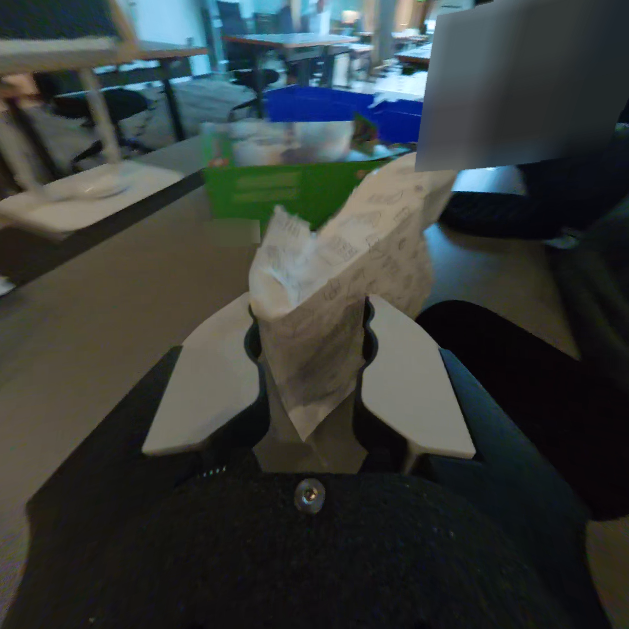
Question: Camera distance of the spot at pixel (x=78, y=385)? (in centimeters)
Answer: 21.4cm

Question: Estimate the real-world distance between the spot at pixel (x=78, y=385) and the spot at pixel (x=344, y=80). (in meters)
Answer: 5.791m

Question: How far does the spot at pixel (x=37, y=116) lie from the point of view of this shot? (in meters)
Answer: 3.007m

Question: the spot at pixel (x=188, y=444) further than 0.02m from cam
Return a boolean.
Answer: true

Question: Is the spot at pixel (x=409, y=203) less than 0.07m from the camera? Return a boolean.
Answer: false

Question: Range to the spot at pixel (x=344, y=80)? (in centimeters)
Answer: 438.8cm

